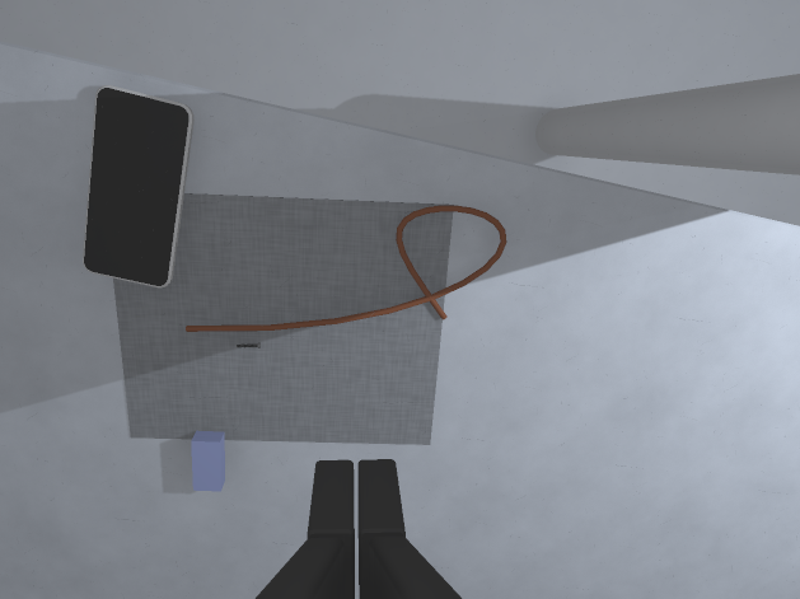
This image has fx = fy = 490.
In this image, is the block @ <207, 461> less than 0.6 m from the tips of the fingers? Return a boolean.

true

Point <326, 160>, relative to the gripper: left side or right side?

left

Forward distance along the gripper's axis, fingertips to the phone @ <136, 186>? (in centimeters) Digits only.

28.9

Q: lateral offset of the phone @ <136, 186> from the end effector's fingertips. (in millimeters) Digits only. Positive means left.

167

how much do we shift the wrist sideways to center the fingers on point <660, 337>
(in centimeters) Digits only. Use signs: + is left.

-27.3

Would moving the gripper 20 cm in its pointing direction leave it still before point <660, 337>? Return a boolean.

true

